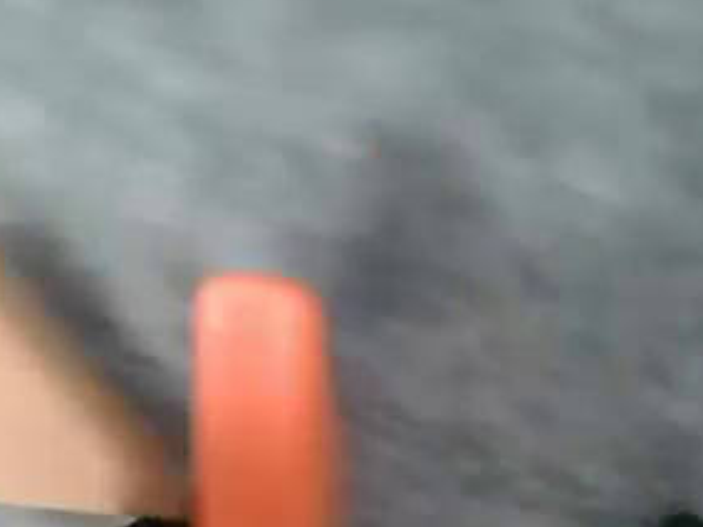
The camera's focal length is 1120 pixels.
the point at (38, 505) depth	10.7 centimetres.
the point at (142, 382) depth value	11.2 centimetres.
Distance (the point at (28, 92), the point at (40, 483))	3.7 centimetres.
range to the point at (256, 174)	10.5 centimetres.
